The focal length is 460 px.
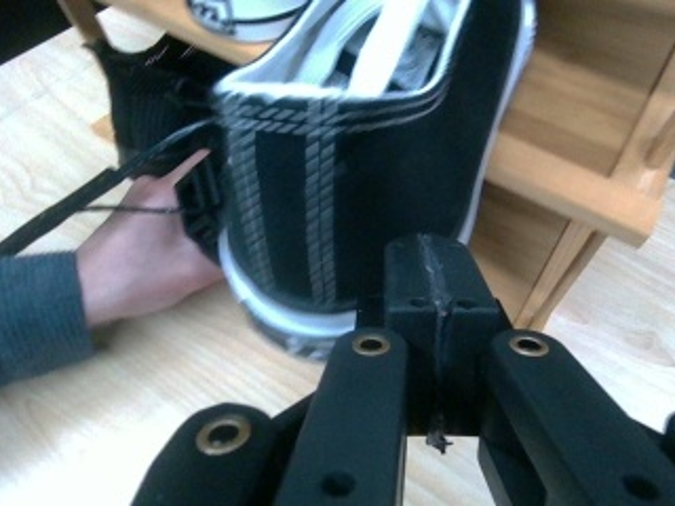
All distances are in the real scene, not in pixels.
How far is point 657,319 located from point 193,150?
0.368m

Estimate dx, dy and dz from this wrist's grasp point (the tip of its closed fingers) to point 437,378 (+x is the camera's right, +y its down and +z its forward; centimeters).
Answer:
(0.0, 1.6, -2.9)

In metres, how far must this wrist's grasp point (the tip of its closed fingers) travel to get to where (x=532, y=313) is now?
0.268

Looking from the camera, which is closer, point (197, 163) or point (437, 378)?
point (437, 378)

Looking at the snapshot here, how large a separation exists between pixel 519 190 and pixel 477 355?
128 mm

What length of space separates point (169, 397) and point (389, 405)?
1.026 feet

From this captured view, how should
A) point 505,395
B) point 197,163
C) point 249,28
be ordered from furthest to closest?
1. point 197,163
2. point 249,28
3. point 505,395

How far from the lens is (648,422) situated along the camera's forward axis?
300 mm

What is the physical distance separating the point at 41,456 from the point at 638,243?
372mm

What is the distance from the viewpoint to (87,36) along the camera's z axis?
0.425 metres

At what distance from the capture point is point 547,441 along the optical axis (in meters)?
0.053

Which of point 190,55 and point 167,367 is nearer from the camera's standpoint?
point 167,367

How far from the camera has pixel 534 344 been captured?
0.236 ft

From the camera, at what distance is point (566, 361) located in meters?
0.066

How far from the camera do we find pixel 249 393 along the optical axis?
332mm

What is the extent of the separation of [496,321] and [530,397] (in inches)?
0.78

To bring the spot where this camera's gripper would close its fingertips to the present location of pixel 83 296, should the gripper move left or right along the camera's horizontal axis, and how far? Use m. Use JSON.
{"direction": "left", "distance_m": 0.168}

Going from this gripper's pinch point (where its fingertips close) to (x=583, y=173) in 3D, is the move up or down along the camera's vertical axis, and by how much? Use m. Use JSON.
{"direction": "up", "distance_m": 0.039}

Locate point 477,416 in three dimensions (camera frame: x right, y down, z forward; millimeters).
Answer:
(26, 30, 81)

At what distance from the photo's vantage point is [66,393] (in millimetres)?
342

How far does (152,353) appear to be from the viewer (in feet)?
1.160

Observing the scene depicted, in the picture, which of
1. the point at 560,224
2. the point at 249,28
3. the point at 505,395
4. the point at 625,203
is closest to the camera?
the point at 505,395

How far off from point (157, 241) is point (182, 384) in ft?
0.366

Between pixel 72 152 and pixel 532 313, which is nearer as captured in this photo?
pixel 532 313

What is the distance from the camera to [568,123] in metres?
0.201

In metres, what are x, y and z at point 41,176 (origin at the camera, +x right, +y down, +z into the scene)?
(-0.281, -0.074, 0.461)

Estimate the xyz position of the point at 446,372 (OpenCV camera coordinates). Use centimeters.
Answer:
(2.0, 2.1, 8.1)
